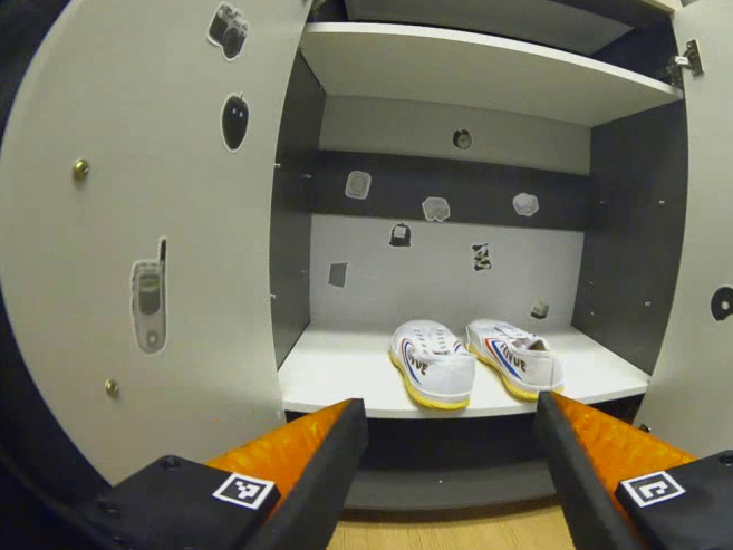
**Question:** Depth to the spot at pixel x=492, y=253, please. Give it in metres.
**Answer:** I'd say 0.587m.

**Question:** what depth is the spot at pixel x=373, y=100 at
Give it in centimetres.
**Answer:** The camera is 53.0cm from the spot at pixel x=373, y=100.

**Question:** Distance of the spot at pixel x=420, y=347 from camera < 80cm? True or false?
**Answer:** true

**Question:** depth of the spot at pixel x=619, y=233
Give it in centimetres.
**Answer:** Looks like 45.4cm.

